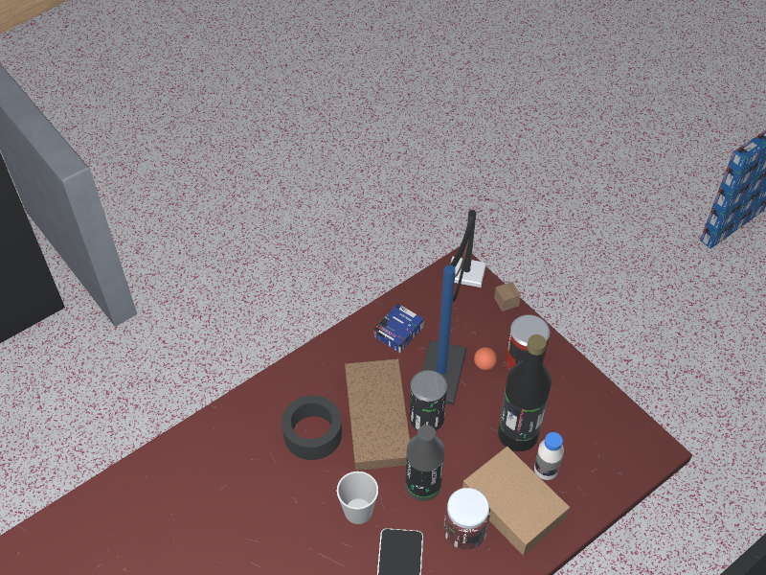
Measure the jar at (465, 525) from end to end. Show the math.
Actual size ≈ 10.7 cm
Opposite edges: (463, 548), (470, 488)
Size in the image = √((470 − 463)² + (548 − 488)²) = 60 px
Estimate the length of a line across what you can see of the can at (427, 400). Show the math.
Actual size ≈ 6.4 cm
Opposite edges: (409, 400), (445, 401)
Size in the image = √((445 − 409)² + (401 − 400)²) = 36 px
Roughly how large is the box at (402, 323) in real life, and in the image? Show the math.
Actual size ≈ 8.5 cm
Opposite edges: (385, 343), (412, 312)
Size in the image = √((412 − 385)² + (343 − 312)²) = 41 px
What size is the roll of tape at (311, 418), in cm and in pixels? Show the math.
Actual size ≈ 12.0 cm
Opposite edges: (311, 395), (311, 459)
Size in the image = 459 − 395 = 64 px
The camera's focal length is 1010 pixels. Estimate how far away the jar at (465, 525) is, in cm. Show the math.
Distance = focal length × actual size / size in the image = 1010 × 10.7 / 60 = 180.1 cm
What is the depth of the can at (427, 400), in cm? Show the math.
Distance = focal length × actual size / size in the image = 1010 × 6.4 / 36 = 179.6 cm
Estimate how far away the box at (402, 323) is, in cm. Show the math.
Distance = focal length × actual size / size in the image = 1010 × 8.5 / 41 = 209.4 cm
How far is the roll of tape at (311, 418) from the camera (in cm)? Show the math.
Distance = focal length × actual size / size in the image = 1010 × 12.0 / 64 = 189.4 cm
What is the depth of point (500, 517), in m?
1.746
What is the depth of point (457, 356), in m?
1.989
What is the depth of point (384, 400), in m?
1.908
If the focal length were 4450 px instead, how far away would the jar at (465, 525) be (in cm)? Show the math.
Distance = focal length × actual size / size in the image = 4450 × 10.7 / 60 = 793.6 cm
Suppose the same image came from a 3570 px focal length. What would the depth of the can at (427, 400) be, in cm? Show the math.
Distance = focal length × actual size / size in the image = 3570 × 6.4 / 36 = 634.7 cm
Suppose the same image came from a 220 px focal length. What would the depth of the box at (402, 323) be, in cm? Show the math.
Distance = focal length × actual size / size in the image = 220 × 8.5 / 41 = 45.6 cm
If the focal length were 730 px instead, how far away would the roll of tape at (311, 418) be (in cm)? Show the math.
Distance = focal length × actual size / size in the image = 730 × 12.0 / 64 = 136.9 cm
